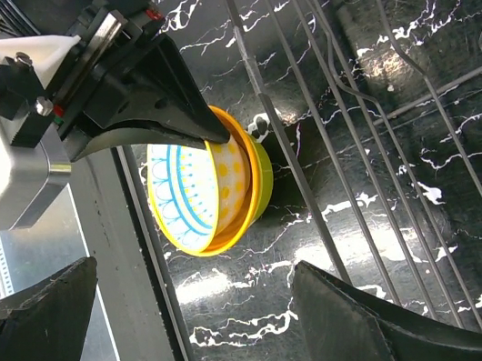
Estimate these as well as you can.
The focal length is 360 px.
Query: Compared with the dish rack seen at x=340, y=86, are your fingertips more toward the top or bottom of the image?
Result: Bottom
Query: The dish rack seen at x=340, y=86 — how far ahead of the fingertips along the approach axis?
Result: 0.183 m
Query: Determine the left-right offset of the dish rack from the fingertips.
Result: Right: 0.118 m
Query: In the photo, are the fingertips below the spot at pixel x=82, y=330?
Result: No
